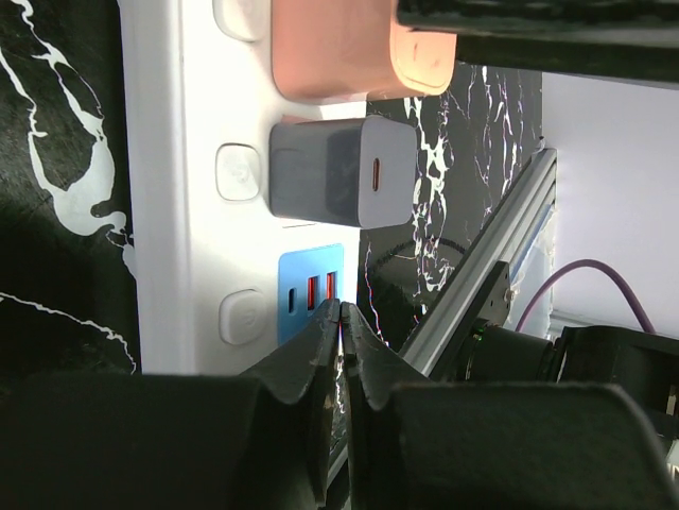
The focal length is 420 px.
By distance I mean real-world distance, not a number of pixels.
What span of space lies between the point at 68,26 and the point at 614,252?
0.65m

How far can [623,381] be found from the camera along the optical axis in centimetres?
26.2

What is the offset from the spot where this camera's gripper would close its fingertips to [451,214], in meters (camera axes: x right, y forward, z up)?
(0.083, 0.153, 0.052)

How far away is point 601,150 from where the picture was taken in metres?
0.49

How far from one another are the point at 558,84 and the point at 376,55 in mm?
480

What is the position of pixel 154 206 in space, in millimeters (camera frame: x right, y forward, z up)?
(-49, 108, 14)

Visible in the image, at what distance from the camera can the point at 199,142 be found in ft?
0.34

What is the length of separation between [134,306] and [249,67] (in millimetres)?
79

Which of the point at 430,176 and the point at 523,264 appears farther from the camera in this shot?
the point at 523,264

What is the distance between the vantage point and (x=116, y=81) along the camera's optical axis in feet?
0.37

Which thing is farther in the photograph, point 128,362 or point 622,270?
point 622,270

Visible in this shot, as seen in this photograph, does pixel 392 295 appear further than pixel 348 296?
Yes

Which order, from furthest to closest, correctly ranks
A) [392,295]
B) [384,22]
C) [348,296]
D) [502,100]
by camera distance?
[502,100] → [392,295] → [348,296] → [384,22]

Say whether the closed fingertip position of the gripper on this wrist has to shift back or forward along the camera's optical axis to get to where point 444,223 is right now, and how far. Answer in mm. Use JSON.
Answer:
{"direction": "forward", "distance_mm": 146}

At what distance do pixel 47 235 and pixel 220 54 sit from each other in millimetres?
65

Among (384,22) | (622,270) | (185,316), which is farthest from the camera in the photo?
(622,270)

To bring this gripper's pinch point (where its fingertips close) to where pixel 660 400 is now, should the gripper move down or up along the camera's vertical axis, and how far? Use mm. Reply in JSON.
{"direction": "down", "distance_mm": 67}

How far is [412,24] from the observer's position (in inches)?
3.10

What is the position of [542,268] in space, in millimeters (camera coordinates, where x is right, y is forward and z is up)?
(275, 562, -13)

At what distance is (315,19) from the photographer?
0.10 metres

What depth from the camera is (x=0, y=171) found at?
0.10 meters

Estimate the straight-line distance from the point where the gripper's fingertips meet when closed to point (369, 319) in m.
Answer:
0.09

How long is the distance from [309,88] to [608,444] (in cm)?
10.4

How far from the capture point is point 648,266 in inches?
21.61

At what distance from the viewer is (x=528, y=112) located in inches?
16.07

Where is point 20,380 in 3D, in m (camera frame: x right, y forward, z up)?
(-0.084, 0.107, -0.032)

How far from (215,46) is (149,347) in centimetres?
8.5
